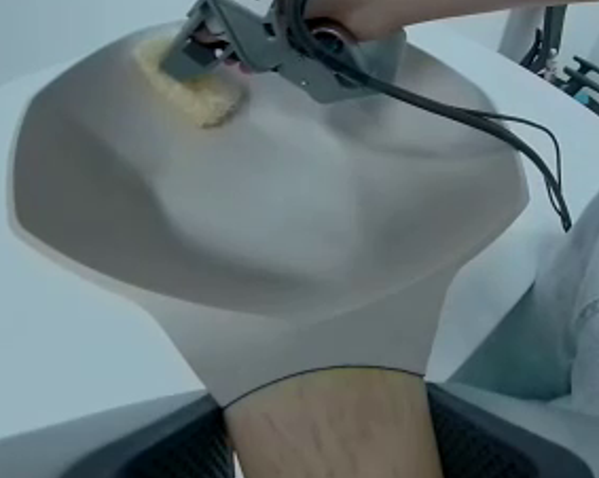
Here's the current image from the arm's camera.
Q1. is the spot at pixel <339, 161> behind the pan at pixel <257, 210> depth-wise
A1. Yes

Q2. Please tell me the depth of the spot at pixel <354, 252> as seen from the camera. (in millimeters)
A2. 221 millimeters

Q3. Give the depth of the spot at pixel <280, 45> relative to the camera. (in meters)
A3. 0.155 meters

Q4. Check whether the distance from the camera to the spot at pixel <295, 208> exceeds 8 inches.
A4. Yes

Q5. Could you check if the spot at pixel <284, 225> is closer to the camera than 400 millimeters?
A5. Yes

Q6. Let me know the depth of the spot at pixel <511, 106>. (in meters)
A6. 0.422 meters

